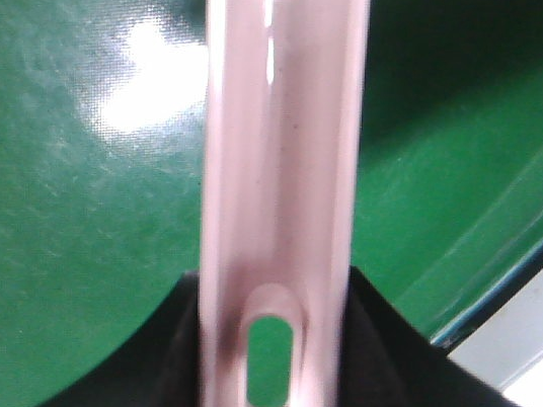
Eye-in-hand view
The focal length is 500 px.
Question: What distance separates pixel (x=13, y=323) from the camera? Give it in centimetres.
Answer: 25.2

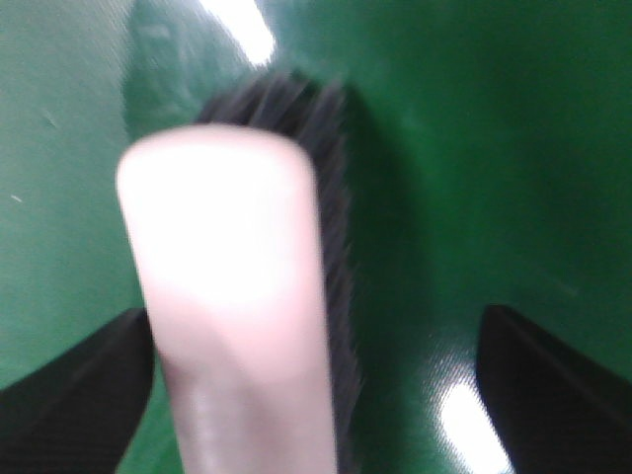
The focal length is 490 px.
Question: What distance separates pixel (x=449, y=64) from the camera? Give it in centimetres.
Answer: 12.9

